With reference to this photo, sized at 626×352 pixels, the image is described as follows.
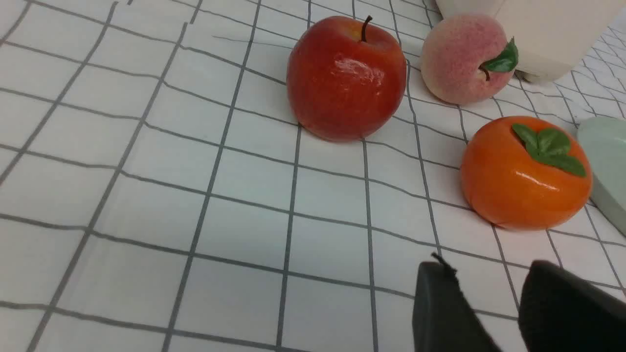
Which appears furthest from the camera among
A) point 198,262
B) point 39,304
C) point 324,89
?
point 324,89

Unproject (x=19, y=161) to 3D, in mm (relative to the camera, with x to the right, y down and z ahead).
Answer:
(-143, -10, 214)

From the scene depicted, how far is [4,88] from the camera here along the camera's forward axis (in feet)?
0.795

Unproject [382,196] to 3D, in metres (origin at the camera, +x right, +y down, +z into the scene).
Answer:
(0.044, 0.010, 0.293)

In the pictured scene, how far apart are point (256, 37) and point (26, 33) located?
0.552 ft

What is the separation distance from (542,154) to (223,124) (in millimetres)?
200

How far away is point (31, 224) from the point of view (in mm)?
195

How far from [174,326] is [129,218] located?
60mm

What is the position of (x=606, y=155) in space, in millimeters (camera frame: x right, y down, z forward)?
(268, -24, 410)

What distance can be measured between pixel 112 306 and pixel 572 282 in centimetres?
16.7

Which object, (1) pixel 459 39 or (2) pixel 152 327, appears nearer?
(2) pixel 152 327

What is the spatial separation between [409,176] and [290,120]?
9.4 centimetres

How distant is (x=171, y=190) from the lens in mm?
235

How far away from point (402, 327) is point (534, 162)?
0.418 feet

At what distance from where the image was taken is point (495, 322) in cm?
25.2

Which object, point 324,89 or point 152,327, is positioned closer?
point 152,327

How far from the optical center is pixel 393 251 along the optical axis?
0.263 metres

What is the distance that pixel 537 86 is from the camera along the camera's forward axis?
0.487m

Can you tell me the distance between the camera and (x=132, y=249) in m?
0.204

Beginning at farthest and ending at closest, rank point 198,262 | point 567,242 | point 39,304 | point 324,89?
point 567,242, point 324,89, point 198,262, point 39,304

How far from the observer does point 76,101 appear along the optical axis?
0.255m

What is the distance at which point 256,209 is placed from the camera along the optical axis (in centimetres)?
24.7
